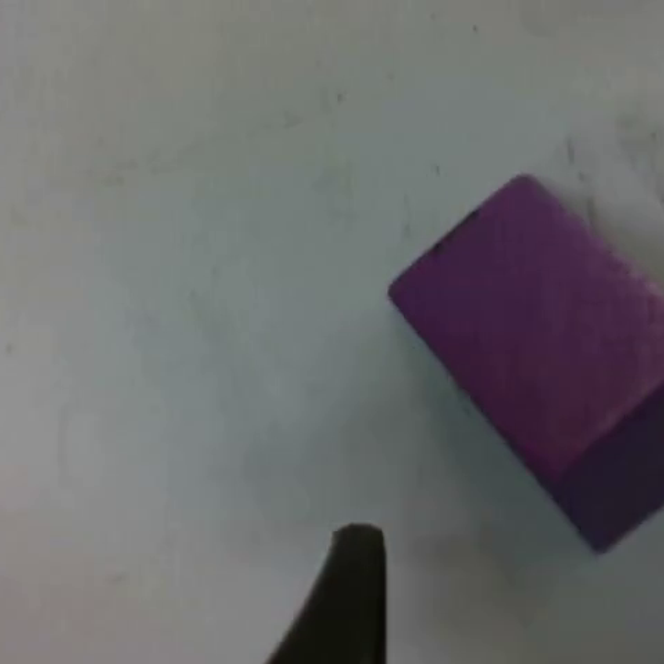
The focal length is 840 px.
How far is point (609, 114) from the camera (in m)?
0.140
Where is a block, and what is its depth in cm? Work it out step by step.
Pixel: (567, 360)
Opposite edges: (490, 422), (654, 288)
Size in pixels = √((654 - 490)² + (422 - 288)²) = 212 px
Actual size ≈ 3.0 cm
Distance = focal length × actual size / size in pixels = 840 × 3.0 / 212 = 11.9 cm
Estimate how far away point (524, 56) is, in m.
0.137
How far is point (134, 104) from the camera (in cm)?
13.2
